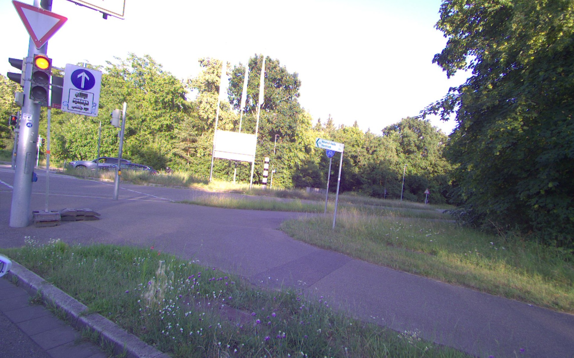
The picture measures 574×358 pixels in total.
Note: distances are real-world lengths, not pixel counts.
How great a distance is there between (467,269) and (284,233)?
4.23m

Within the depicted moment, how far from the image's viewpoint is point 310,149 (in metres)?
58.4

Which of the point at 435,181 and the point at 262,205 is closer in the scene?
the point at 262,205

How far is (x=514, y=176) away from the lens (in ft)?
32.3

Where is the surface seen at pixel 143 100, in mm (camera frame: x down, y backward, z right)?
(-14521, -51673, -25369)

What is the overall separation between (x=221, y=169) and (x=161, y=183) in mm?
26727

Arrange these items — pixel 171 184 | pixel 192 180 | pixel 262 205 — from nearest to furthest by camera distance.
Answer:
pixel 262 205, pixel 171 184, pixel 192 180

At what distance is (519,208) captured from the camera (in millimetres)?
9637

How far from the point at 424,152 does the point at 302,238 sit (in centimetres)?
7684

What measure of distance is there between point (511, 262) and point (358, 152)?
2324 inches

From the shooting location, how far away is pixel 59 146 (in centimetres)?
3802

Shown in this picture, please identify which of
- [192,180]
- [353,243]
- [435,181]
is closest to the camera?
[353,243]

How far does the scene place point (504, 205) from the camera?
9.48 m

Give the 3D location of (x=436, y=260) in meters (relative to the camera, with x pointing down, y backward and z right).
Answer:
(1.54, -6.38, 3.19)

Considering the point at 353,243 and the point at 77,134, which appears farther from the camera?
the point at 77,134

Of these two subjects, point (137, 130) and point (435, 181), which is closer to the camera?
point (137, 130)

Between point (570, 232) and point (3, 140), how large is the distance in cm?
6128

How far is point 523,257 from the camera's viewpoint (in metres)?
6.68

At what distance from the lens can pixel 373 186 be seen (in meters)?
63.5

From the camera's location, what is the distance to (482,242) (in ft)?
29.0

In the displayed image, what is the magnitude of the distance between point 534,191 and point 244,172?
1558 inches

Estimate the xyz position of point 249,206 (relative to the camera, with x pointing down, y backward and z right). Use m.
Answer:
(0.84, -13.10, -1.74)

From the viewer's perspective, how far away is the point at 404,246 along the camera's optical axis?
7.80 metres
